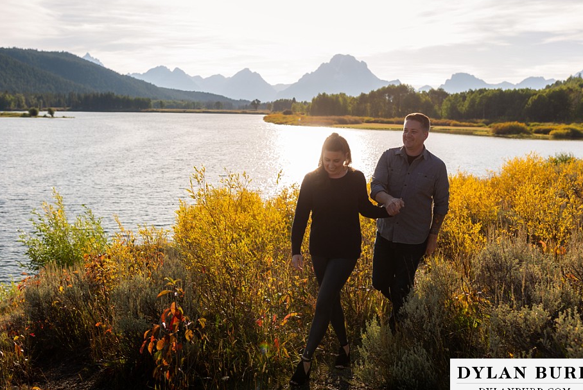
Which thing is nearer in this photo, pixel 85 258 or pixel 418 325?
pixel 418 325

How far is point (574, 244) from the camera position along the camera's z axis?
17.5 ft

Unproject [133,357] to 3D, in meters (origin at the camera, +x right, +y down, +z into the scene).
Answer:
(-1.52, 1.56, 4.20)

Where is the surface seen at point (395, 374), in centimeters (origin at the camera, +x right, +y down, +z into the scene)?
(85, 147, 361)

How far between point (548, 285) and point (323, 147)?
2211 millimetres

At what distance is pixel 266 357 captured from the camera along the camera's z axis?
4.01 m

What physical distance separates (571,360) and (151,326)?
3470 millimetres

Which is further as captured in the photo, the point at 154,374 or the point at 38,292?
the point at 38,292

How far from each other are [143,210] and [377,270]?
1557 centimetres

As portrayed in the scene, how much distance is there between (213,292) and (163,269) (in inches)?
31.4

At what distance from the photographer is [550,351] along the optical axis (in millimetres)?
3120

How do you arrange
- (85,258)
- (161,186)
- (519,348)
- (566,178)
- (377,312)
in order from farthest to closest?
(161,186)
(566,178)
(85,258)
(377,312)
(519,348)

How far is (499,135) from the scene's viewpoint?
61.0 meters

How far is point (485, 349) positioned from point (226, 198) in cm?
342

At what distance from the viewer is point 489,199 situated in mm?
8447

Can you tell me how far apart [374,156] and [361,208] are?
27.6 m

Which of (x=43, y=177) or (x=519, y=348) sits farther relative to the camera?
(x=43, y=177)

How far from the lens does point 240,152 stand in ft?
129

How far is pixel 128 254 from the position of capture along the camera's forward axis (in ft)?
17.7

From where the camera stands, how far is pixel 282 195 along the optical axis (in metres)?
7.67

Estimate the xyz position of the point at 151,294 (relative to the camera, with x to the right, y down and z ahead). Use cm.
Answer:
(-140, 100, 441)

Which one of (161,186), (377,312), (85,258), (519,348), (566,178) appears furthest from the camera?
(161,186)

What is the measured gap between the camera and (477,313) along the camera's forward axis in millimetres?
4135
